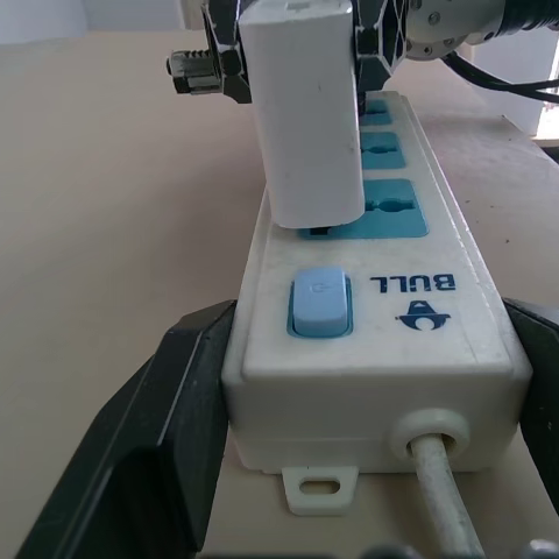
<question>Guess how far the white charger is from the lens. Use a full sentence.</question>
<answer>The photo places the white charger at a depth of 8.9 centimetres.</answer>
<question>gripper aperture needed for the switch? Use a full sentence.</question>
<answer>The physical width of the switch comes out to 1.2 centimetres.</answer>
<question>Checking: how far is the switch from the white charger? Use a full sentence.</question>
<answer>The estimated distance from the white charger to the switch is 3.7 centimetres.</answer>
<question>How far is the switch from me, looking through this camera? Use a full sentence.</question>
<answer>The switch lies at roughly 9.1 centimetres from the camera.</answer>
